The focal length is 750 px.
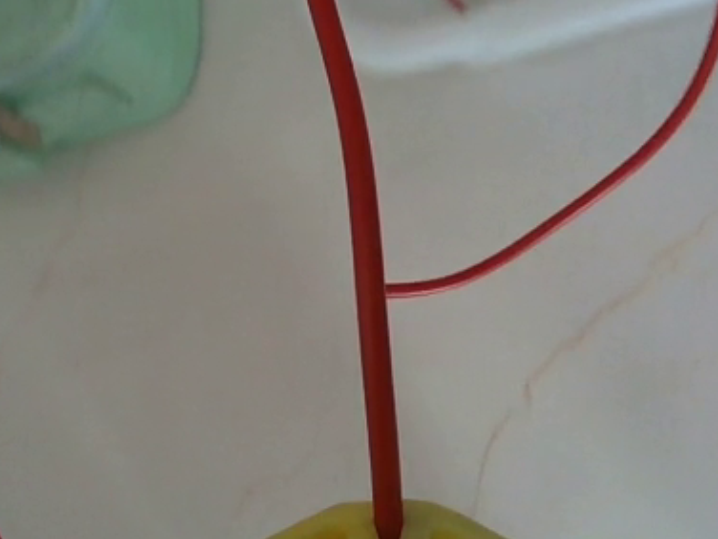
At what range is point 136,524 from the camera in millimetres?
372

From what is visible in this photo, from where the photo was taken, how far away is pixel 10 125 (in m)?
0.352

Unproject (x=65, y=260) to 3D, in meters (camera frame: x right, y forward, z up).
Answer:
(-0.157, 0.406, 0.004)

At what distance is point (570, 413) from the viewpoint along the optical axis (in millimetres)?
312

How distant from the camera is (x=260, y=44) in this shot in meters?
0.384

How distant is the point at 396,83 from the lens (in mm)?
356

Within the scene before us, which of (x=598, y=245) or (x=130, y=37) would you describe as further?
(x=130, y=37)

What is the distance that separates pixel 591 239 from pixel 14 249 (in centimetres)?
30.6

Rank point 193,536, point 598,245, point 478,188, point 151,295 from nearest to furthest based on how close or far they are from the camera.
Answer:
point 598,245, point 478,188, point 193,536, point 151,295

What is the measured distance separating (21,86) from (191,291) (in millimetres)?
121

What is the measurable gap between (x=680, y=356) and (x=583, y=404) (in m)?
0.044

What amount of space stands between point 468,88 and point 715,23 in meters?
0.107

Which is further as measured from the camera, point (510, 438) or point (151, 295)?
point (151, 295)

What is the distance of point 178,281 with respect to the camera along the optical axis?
1.251ft

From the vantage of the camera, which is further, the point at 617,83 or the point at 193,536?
the point at 193,536

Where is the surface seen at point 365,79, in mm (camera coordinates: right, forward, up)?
(4, 361, 91)

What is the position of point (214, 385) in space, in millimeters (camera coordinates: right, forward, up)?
(-70, 367, -56)

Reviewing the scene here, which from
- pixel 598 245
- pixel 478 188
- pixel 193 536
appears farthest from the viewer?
pixel 193 536

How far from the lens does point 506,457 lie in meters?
0.318

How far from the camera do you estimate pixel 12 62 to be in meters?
0.320

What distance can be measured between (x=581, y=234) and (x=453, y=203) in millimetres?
58

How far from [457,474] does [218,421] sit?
0.119 meters

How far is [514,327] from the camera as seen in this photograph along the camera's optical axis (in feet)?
1.062
